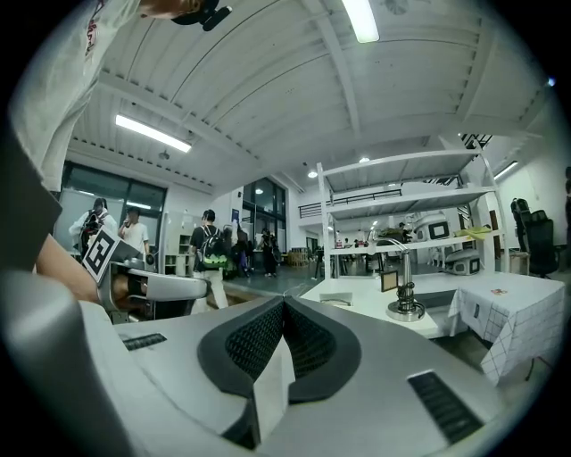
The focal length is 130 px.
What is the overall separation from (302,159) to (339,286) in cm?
218.3

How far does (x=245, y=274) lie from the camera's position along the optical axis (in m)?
3.693

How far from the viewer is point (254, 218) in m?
5.394

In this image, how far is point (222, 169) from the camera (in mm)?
2789

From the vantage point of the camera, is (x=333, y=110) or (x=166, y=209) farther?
(x=166, y=209)

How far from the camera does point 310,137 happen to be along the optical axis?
2034 mm

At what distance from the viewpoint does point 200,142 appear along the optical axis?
190.5 cm

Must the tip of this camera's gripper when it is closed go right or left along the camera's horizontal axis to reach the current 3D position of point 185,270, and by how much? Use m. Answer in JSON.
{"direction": "left", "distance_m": 2.134}

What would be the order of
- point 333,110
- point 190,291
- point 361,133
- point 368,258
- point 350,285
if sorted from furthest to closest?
point 368,258 > point 361,133 > point 333,110 > point 350,285 > point 190,291

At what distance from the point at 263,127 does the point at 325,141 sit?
1037 millimetres

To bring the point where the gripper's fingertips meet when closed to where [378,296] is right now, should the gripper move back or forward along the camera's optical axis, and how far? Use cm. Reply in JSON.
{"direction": "forward", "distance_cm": 48.3}

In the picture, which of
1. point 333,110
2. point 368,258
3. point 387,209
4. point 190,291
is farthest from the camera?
point 368,258

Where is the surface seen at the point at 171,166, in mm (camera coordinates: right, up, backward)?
(-2581, 1398, -2360)

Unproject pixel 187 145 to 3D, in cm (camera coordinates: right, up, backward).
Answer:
(-142.7, 121.4, -152.8)

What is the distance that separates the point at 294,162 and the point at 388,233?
77.12 inches

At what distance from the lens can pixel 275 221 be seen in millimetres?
6029

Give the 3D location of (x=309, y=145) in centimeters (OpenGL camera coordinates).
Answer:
(41.7, 146.2, -213.5)

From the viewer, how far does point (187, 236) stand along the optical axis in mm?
2631

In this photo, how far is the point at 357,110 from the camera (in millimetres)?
1250

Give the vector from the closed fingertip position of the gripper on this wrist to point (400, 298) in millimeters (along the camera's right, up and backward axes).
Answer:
(424, -204, -261)

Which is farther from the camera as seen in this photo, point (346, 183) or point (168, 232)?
point (168, 232)

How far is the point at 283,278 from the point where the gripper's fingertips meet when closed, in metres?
3.663

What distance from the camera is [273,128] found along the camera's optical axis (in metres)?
1.821

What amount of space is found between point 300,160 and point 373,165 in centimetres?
147.1

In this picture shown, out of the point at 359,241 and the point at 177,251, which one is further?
the point at 177,251

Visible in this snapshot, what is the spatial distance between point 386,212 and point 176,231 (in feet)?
12.184

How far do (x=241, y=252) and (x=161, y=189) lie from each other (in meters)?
2.718
